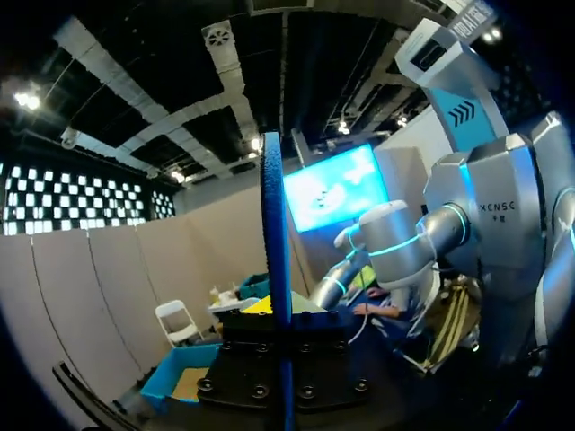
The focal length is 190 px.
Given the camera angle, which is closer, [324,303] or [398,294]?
[324,303]

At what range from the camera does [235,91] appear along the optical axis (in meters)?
3.729

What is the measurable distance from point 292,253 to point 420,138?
2.764 m

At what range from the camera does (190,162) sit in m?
6.100

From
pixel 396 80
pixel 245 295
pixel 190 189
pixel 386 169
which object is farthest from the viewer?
pixel 190 189

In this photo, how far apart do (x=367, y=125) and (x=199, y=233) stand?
674.5 cm

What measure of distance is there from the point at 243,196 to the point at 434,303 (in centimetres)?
270.9

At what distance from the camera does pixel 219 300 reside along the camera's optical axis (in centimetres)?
189.6

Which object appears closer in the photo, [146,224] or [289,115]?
[146,224]

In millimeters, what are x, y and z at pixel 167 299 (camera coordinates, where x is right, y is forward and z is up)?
(-1618, 2063, -1086)

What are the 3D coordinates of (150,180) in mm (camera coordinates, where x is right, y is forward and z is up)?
(-5314, 5956, 1566)

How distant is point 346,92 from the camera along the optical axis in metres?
4.586

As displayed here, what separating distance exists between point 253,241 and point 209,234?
678mm

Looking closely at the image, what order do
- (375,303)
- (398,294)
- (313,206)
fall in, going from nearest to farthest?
1. (398,294)
2. (375,303)
3. (313,206)

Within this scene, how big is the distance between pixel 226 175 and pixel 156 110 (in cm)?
393.4

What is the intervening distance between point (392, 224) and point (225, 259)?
251.7cm

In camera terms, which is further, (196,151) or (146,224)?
(196,151)

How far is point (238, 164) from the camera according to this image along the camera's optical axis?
6859mm

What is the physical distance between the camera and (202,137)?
5.080 metres

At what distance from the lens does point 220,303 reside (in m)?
1.810

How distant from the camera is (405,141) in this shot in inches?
107.33

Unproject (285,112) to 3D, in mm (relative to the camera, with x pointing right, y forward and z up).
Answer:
(-25, 5150, 3275)

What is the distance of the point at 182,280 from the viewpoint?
2.353 metres
